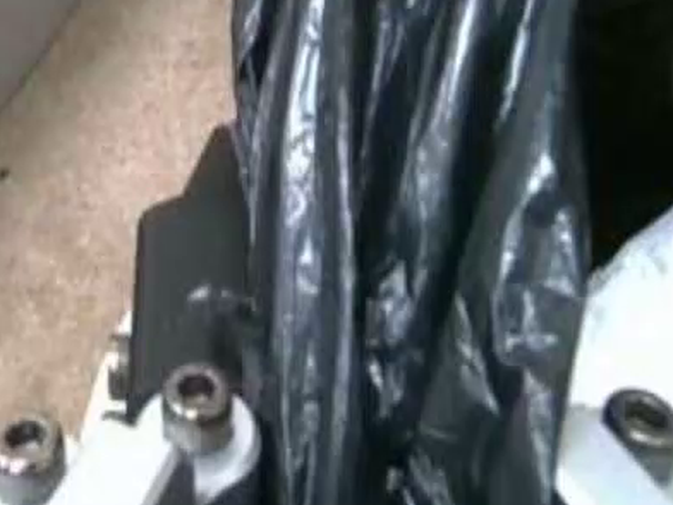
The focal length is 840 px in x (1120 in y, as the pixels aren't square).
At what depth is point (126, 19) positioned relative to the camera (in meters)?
0.74

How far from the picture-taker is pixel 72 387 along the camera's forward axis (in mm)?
529

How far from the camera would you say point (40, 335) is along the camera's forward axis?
545 mm

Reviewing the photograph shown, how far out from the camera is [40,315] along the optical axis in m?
0.55

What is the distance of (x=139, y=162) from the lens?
643 mm

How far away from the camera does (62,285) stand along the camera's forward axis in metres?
0.57

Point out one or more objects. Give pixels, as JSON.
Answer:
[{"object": "glossy black bag", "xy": [436, 86]}]

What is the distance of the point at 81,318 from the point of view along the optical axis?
0.56 meters
